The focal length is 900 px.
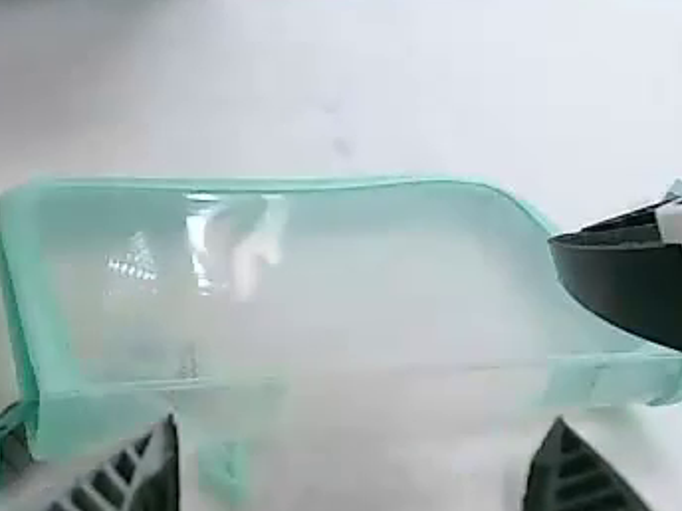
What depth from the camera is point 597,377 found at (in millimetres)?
298

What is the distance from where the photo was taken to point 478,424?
0.941 ft

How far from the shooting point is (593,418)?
30.9cm

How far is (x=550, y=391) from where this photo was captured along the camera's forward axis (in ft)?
0.98

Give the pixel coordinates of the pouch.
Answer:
(270, 282)

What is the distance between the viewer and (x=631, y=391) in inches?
12.00
